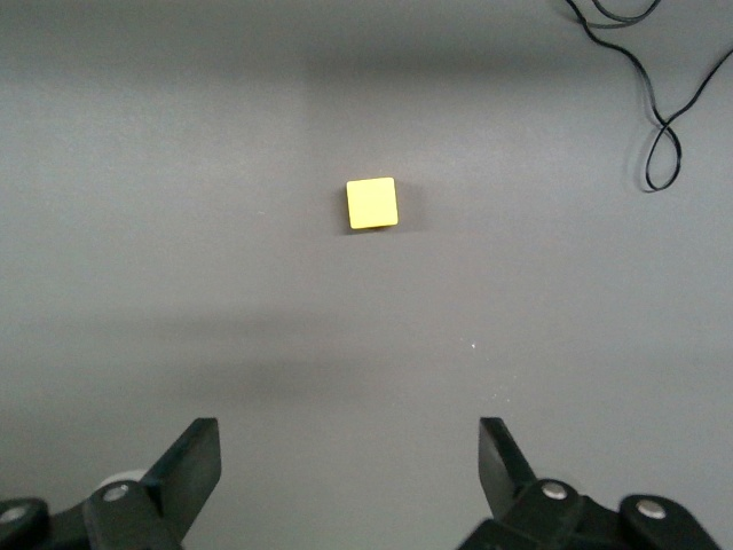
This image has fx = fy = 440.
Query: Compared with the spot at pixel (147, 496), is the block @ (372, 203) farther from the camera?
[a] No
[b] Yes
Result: b
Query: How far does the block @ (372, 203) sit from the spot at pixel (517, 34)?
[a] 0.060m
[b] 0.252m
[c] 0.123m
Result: b
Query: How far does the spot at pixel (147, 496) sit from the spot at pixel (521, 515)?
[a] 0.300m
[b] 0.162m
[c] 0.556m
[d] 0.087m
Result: d
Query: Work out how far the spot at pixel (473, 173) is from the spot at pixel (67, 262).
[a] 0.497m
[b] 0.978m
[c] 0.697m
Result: a
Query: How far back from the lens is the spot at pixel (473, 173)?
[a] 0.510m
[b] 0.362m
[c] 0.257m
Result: a
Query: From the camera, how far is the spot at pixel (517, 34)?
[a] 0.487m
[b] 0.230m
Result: a
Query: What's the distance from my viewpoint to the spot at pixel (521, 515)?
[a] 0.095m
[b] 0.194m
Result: a
